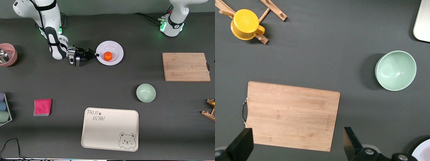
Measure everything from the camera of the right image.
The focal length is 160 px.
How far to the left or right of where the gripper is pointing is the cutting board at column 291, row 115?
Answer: Left: 5.3 cm.
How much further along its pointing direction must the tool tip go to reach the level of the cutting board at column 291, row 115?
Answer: 40.0 cm.
